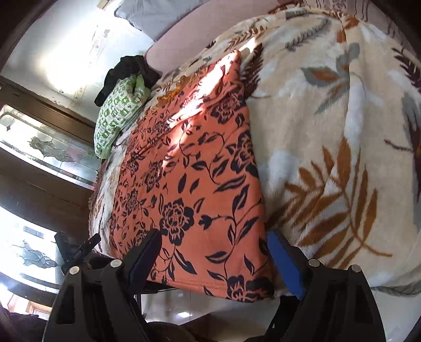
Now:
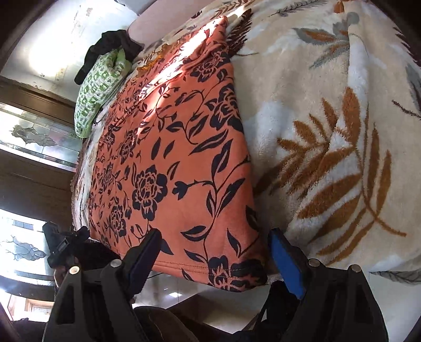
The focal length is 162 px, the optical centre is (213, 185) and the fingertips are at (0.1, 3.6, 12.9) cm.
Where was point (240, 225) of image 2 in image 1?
[254, 251]
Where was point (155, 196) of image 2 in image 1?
[182, 226]
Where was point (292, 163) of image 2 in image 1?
[295, 203]
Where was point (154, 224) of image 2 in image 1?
[181, 249]
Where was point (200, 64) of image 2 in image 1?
[219, 103]
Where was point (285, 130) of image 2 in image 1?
[291, 175]
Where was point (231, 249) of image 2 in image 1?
[246, 270]
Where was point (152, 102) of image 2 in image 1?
[176, 138]
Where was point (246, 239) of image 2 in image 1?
[258, 262]
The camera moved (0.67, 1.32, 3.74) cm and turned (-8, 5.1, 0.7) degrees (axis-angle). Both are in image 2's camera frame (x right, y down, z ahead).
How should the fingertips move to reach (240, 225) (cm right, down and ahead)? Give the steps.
Same point in image 1: (254, 251)
Lens distortion: small
Without the rotation = (254, 251) rotated by (8, -5.1, -0.7) degrees = (238, 225)
Shift in x = 238 - 240 = -2 px, too small to triangulate
Depth by eye ≈ 12.1 cm
Right of the camera = (x - centre x) · depth / focal length = (240 - 213) · 12.1 / 162 = 2.0 cm
Down from the camera = (y - centre y) · depth / focal length = (225 - 185) · 12.1 / 162 = 3.0 cm
From the fingertips = (right, down, depth) - fingertips = (2.0, 3.0, 12.1) - (0.1, 3.6, 12.9) = (1.9, -0.6, -0.8) cm
Between the fingers? yes
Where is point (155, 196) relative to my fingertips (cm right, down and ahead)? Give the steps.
Same point in image 1: (182, 226)
Lens distortion: too large to triangulate
Depth by eye ≈ 18.5 cm
Right of the camera ≈ -7.0 cm
Down from the camera ≈ 1.4 cm
From the fingertips = (right, down, depth) - fingertips = (-7.0, 1.4, 18.5) - (0.1, 3.6, 12.9) = (-7.1, -2.2, 5.6) cm
Between the fingers? no
